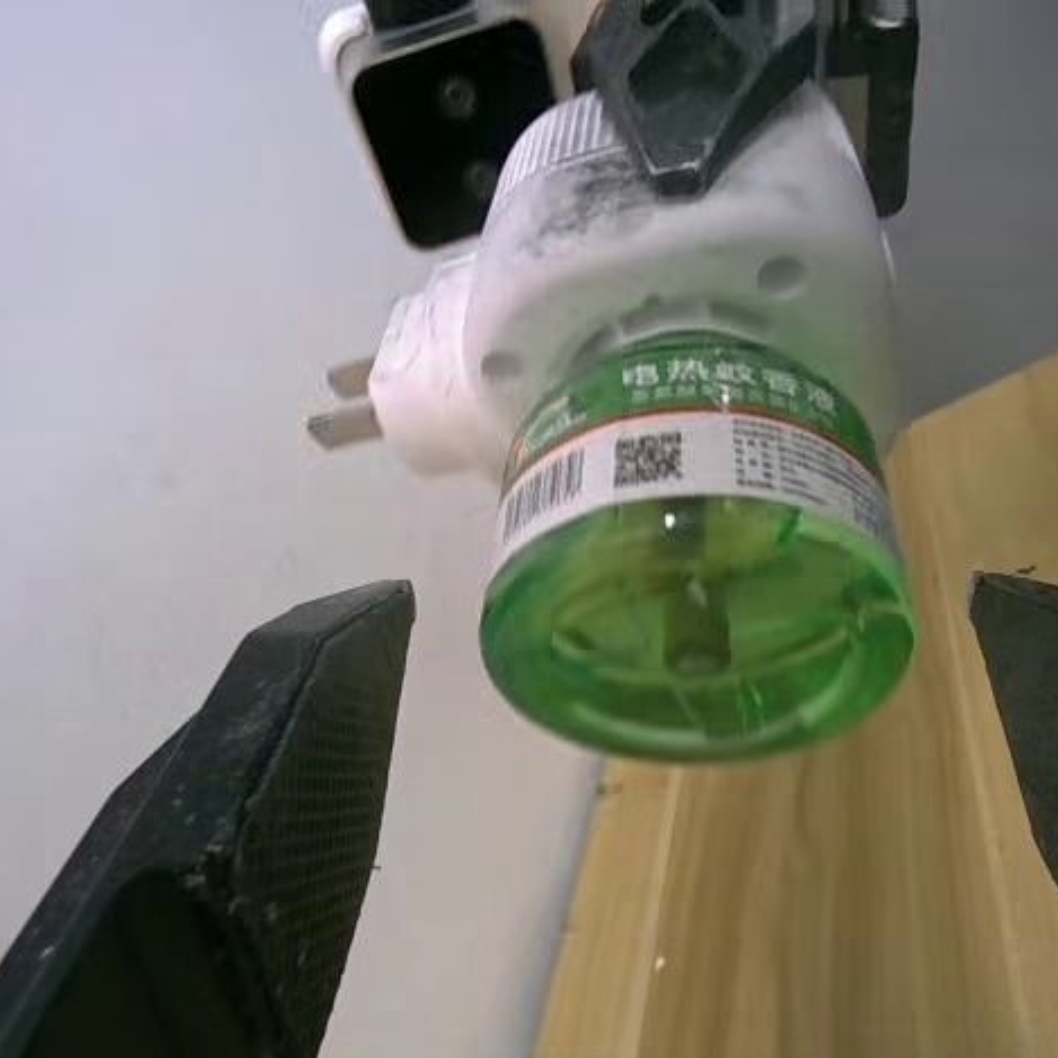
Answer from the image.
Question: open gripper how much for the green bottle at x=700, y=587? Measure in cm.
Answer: 3.9 cm

